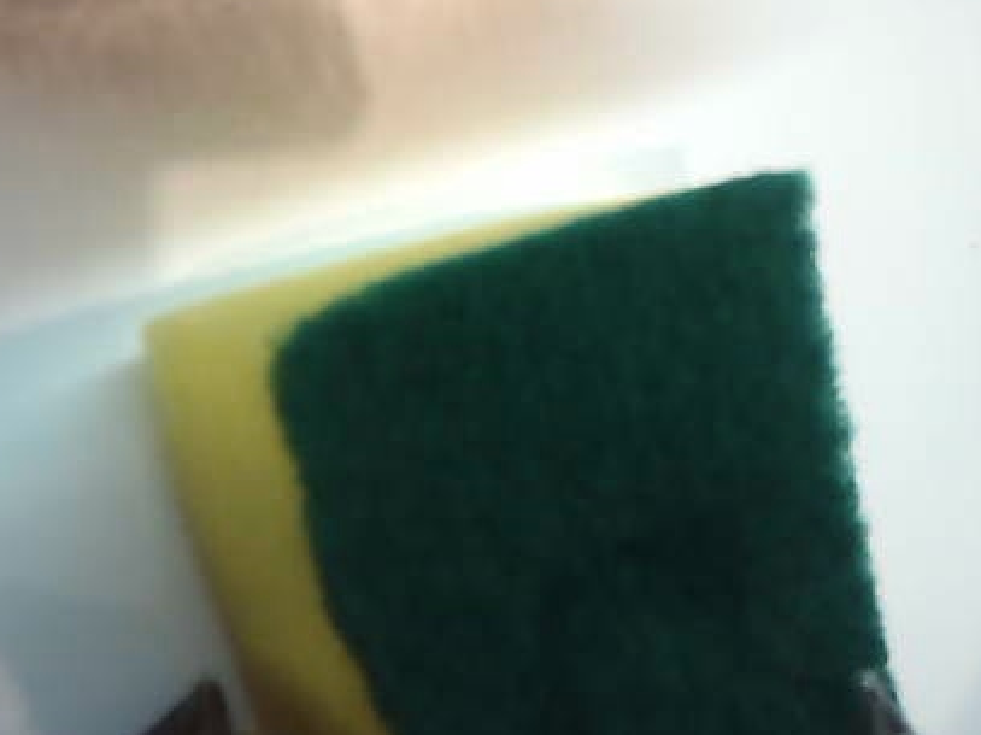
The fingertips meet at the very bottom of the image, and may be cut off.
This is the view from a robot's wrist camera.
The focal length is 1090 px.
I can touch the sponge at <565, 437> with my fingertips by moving 3 mm right, 22 mm up and 12 mm forward.
